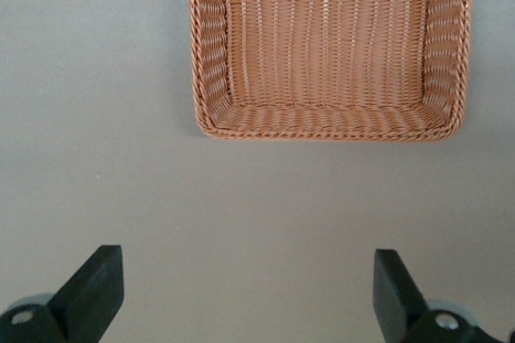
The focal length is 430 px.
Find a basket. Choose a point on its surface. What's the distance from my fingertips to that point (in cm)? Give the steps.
Where the fingertips would meet: at (249, 272), depth ≈ 16.4 cm
Basket: at (324, 40), depth ≈ 59.1 cm
Forward = object depth − fingertip depth = 59.1 − 16.4 = 42.7 cm
Right of the fingertips ≈ 7.8 cm
Down from the fingertips ≈ -15.9 cm
Straight-line distance = √(forward² + right² + down²) = √(42.7² + 7.8² + (-15.9)²) = 46.2 cm
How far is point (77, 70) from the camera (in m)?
0.612
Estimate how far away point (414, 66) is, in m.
0.592
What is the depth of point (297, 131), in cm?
56.1
